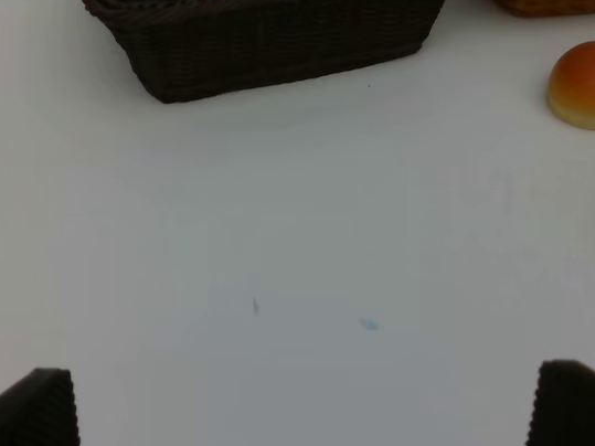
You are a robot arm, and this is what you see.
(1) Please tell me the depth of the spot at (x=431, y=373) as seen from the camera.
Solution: 0.409 m
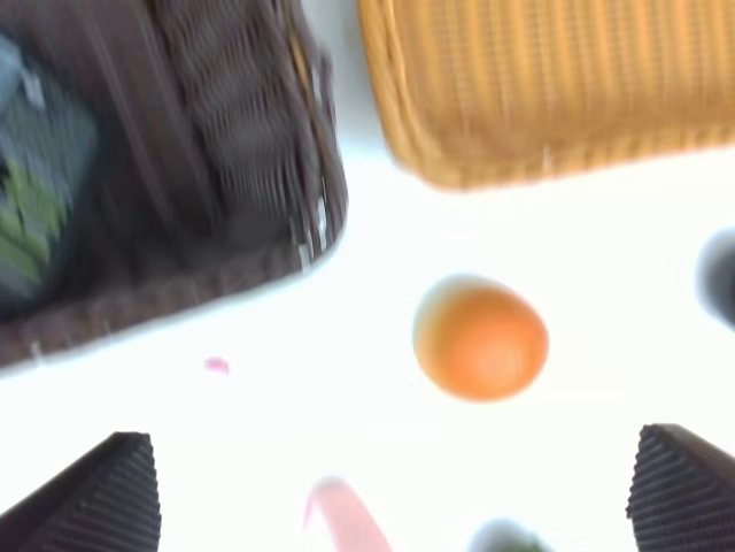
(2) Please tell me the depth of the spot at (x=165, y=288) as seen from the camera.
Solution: 0.233 m
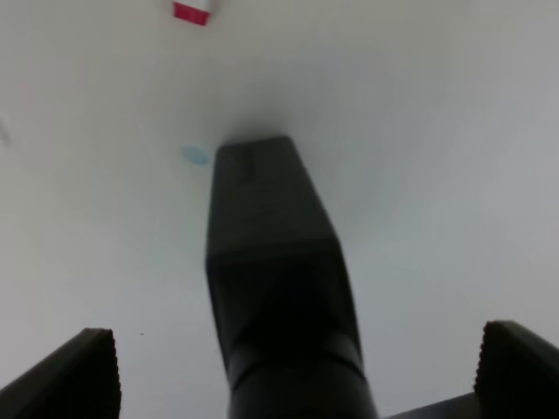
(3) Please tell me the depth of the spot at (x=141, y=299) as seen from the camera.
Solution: 0.243 m
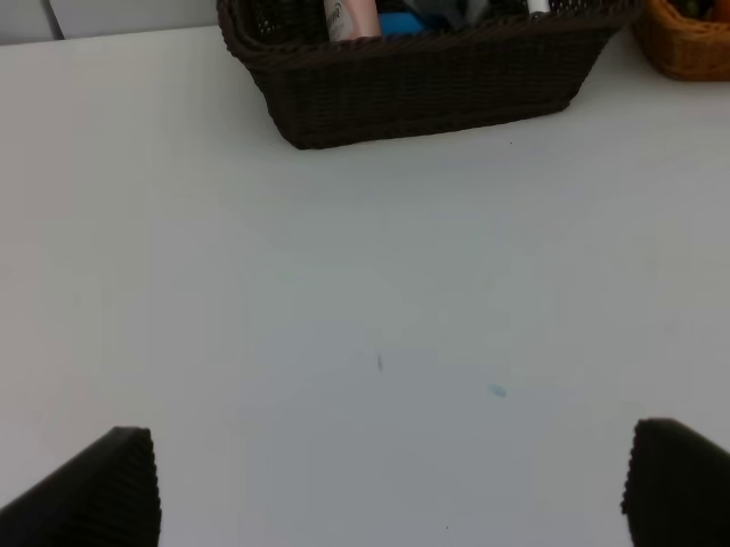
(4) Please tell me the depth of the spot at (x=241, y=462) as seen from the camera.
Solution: 0.395 m
